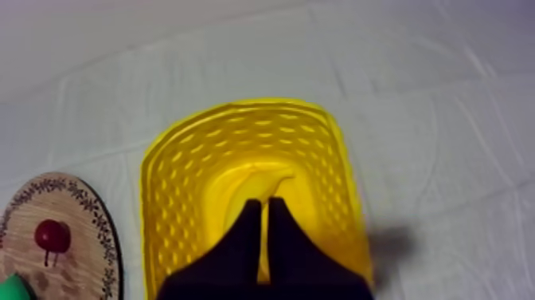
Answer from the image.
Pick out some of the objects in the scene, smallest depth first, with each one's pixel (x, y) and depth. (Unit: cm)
1. red cherry: [53, 236], 32.2 cm
2. round wooden board: [91, 267], 32.7 cm
3. yellow plastic basket: [197, 176], 34.3 cm

